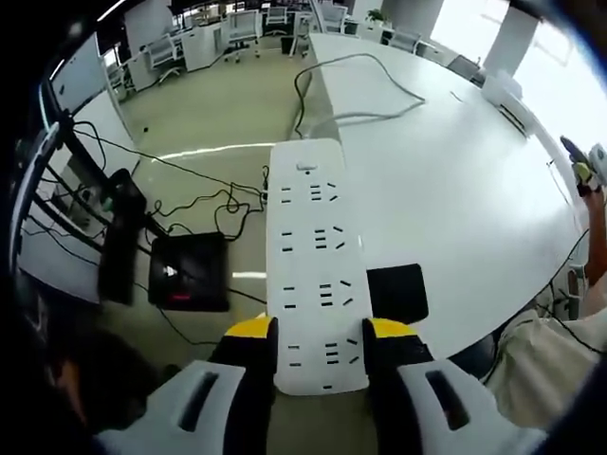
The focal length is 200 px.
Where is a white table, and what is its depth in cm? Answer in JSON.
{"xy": [465, 191], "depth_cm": 22.0}
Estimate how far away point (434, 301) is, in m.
0.150
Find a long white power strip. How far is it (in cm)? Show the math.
Pixel: (317, 265)
Opposite edges: (266, 272), (363, 261)
Span in the image = √((363 − 266)² + (272 − 261)²) = 98 px
Physical span ≈ 7.0 cm
Depth = focal length × physical span / span in the image = 200 × 7.0 / 98 = 14.3 cm
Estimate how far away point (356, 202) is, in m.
0.184
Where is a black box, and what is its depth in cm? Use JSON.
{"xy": [187, 272], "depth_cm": 75.9}
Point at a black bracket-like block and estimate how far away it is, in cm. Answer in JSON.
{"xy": [397, 293], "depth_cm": 14.6}
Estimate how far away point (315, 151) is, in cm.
18.7
